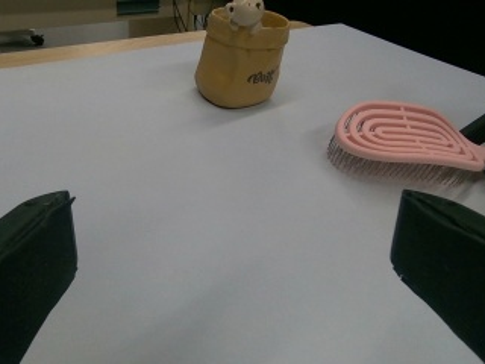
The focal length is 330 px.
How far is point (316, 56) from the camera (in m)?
0.484
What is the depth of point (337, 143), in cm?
26.8
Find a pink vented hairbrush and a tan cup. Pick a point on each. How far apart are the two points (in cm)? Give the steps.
Pink vented hairbrush: at (396, 141), depth ≈ 25.5 cm
Tan cup: at (240, 62), depth ≈ 29.6 cm
Gap in the image plane ≈ 13.9 cm
Depth gap = 29.6 - 25.5 = 4.1 cm
Total distance = √(gap in the image plane² + depth gap²) = √(13.9² + 4.1²) = 14.5 cm
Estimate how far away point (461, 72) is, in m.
0.507
